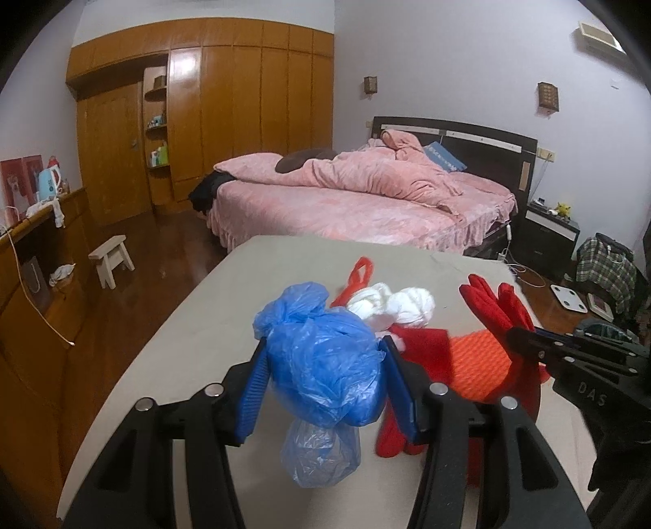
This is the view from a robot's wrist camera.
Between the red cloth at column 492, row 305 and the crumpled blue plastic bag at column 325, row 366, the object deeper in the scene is the red cloth.
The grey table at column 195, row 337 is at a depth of 28.0 centimeters.
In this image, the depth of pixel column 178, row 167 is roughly 228.5 centimeters.
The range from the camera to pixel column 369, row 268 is 31.9 centimeters.
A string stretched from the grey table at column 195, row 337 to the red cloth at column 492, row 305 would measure 32.4 centimeters.
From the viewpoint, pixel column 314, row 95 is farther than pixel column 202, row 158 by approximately 39.6 centimeters.
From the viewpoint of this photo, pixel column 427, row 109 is 203.9 centimeters away.
